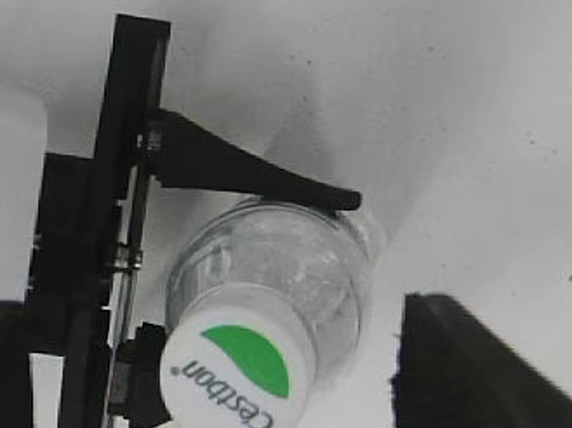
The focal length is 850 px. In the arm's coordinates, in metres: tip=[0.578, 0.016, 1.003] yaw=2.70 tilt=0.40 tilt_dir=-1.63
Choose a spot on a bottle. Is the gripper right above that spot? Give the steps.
Bottle: pixel (266, 305)
Where the gripper would land: (258, 284)
Offset right in the image ≈ 0.003 m
Offset up in the image ≈ -0.003 m
Image right, in the arm's axes = (cos(yaw), sin(yaw)) = (cos(2.70), sin(2.70)) = (-0.904, 0.427)
Image up, in the arm's axes = (-sin(yaw), cos(yaw)) = (-0.427, -0.904)
Move = offset right × image right + offset up × image up = 0.003 × (-0.904, 0.427) + (-0.003) × (-0.427, -0.904) = (-0.001, 0.004) m
New position = tip + move = (0.578, 0.016) + (-0.001, 0.004) = (0.577, 0.020) m
Length of the move = √((-0.001)² + 0.004²) = 0.004 m
Lined up (within 0.02 m)? 0.004 < 0.02, so yes
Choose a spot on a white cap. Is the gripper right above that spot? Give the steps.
White cap: pixel (240, 352)
Where the gripper would land: (258, 284)
Offset right in the image ≈ -0.002 m
Offset up in the image ≈ -0.012 m
Image right, in the arm's axes = (cos(yaw), sin(yaw)) = (cos(2.70), sin(2.70)) = (-0.904, 0.427)
Image up, in the arm's axes = (-sin(yaw), cos(yaw)) = (-0.427, -0.904)
Move = offset right × image right + offset up × image up = -0.002 × (-0.904, 0.427) + (-0.012) × (-0.427, -0.904) = (0.007, 0.010) m
New position = tip + move = (0.578, 0.016) + (0.007, 0.010) = (0.585, 0.026) m
Length of the move = √(0.007² + 0.010²) = 0.012 m
Lined up (within 0.02 m)? 0.012 < 0.02, so yes
